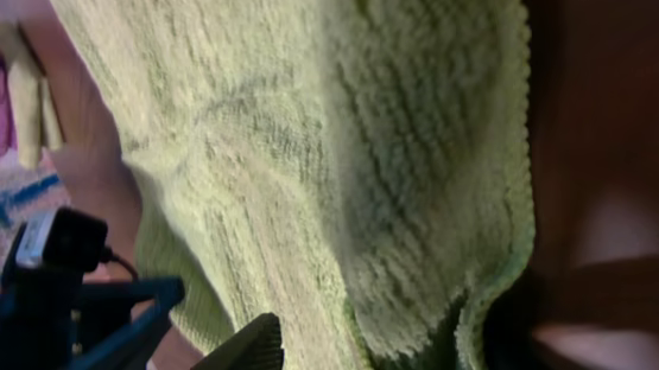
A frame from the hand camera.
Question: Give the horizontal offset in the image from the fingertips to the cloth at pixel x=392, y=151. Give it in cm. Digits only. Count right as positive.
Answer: 0.3

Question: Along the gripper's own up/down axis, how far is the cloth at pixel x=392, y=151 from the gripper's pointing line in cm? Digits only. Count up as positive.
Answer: 4.7

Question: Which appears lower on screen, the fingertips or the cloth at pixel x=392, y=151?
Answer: the fingertips

